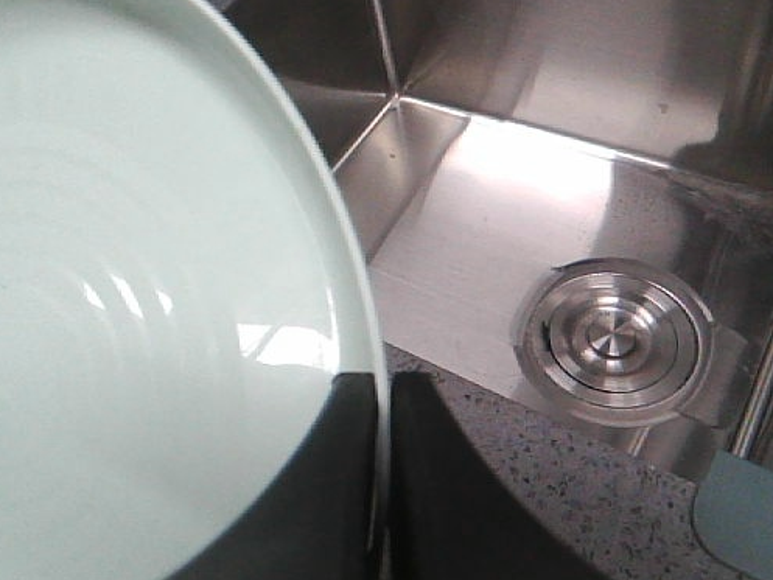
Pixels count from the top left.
For a two-finger grasp, how wide is the round drain?
a: 4 cm
b: 2 cm
c: 6 cm
d: 12 cm
=> d
Depth to the plate, please.
a: 16 cm
b: 74 cm
c: 34 cm
d: 159 cm
=> a
So how far away from us is the round drain in this picture?
a: 55 cm
b: 14 cm
c: 34 cm
d: 22 cm
=> a
